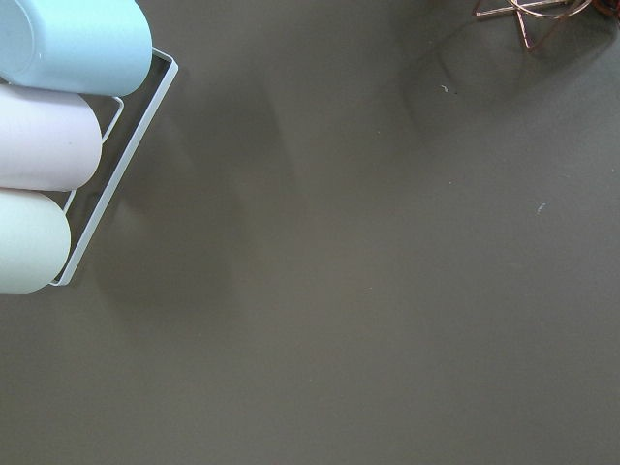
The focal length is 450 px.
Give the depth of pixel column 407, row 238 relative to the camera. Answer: Its depth is about 39.9 centimetres.
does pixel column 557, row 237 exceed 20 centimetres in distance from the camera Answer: Yes.
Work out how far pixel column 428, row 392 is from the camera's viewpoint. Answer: 38.7 centimetres from the camera.
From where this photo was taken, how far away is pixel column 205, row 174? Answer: The depth is 40.9 centimetres.
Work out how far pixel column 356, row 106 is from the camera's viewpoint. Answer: Roughly 41.2 centimetres.
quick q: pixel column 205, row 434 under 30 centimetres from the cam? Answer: No.
